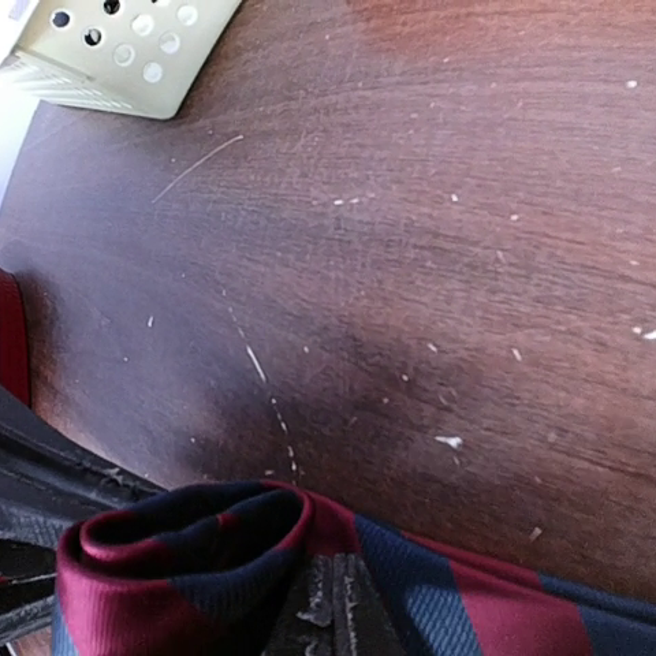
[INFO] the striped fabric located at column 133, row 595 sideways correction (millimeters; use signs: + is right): -28
